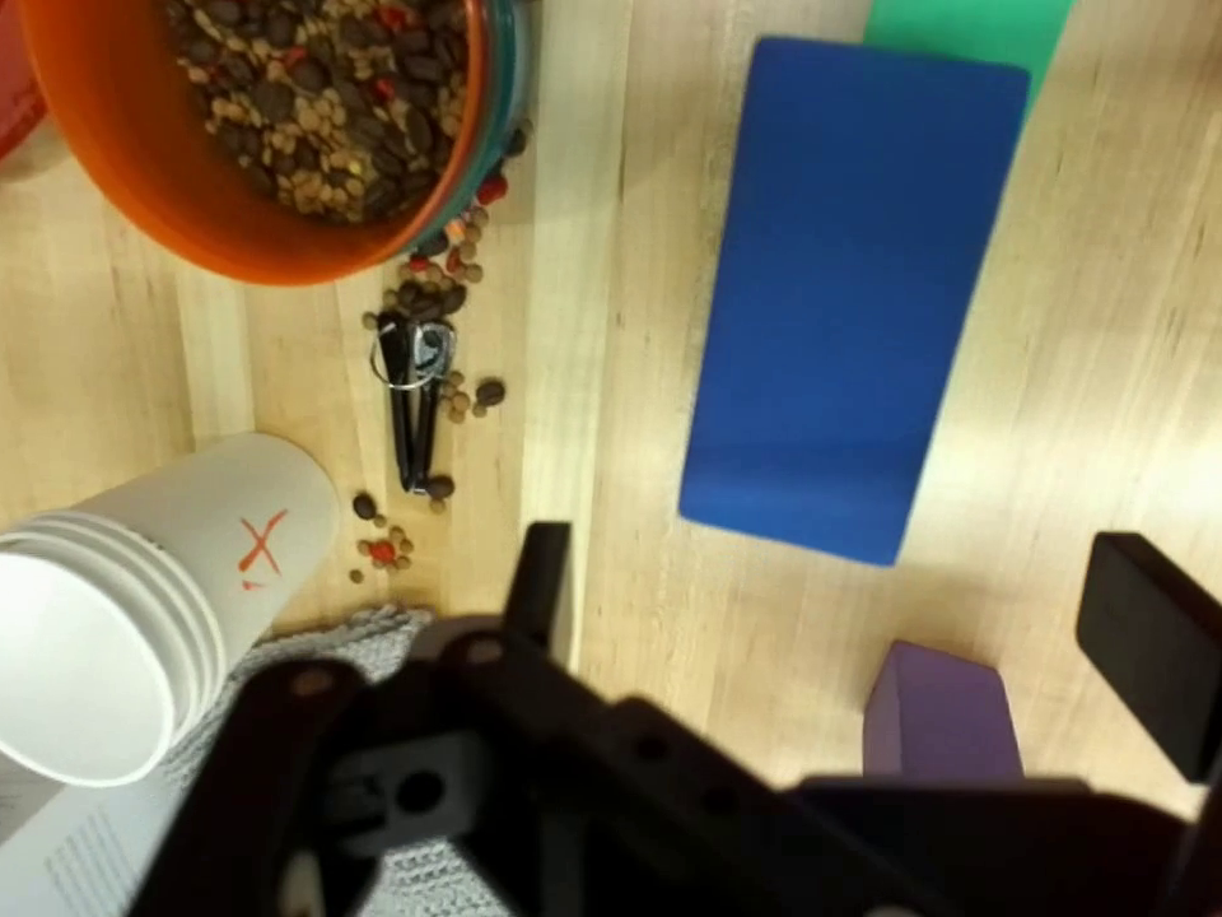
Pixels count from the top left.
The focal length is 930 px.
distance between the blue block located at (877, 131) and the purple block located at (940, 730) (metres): 0.21
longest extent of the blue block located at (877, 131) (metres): 0.07
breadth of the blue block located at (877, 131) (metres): 0.03
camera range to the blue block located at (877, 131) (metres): 0.12
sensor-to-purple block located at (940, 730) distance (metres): 0.29
